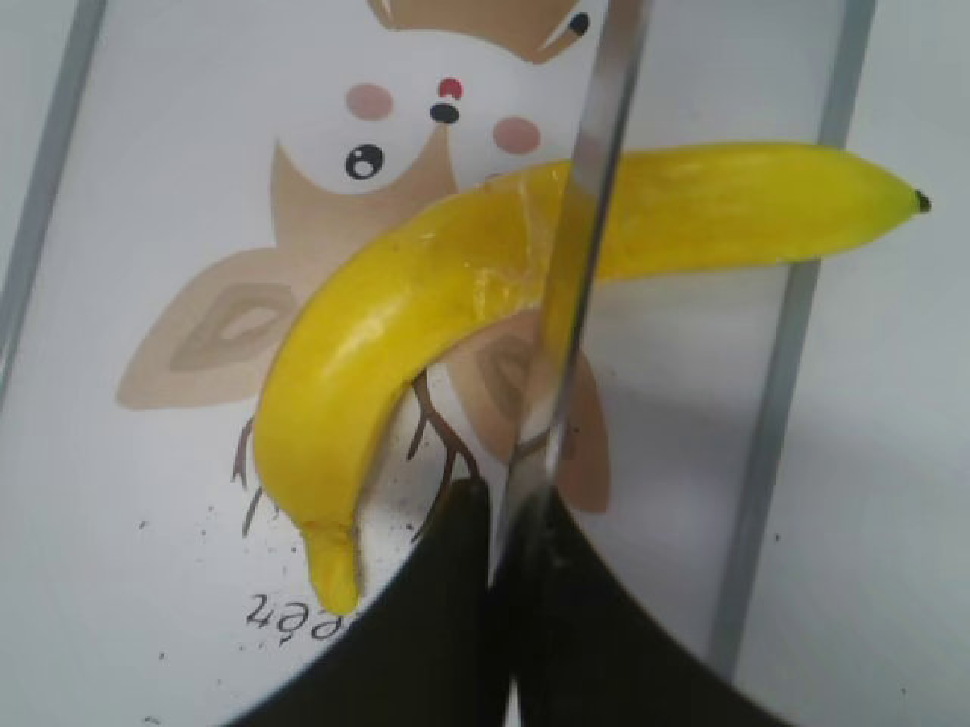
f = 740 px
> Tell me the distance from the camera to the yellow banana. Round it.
About 18 centimeters.
